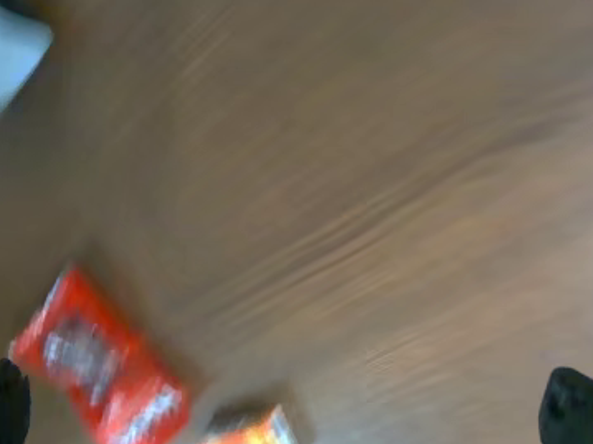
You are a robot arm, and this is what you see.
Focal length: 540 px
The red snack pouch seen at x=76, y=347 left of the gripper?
Yes
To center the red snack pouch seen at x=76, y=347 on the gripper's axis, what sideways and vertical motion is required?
Go 17.8 cm to the left and 23.6 cm down.
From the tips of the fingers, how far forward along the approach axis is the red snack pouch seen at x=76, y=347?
Around 28.9 cm to go.
